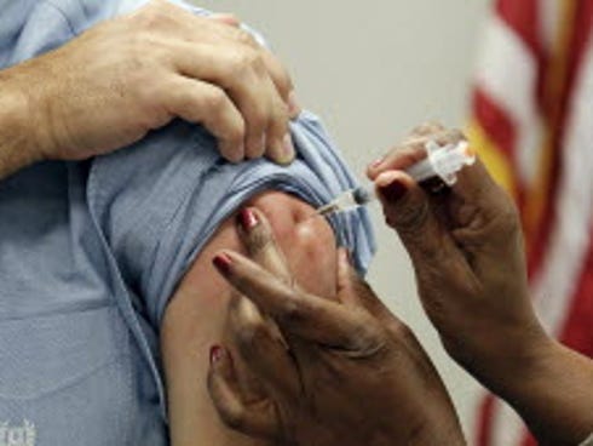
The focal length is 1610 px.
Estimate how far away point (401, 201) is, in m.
0.99
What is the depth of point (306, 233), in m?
1.07
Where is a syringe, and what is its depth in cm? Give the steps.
Pixel: (419, 171)
Edge pixels: (316, 213), (472, 150)
Size in pixels = √((472 - 316)² + (213 - 150)²) = 168 px
True size ≈ 10.5 cm
Depth = focal length × true size / size in pixels = 1610 × 10.5 / 168 = 100.6 cm
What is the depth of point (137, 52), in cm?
104.7
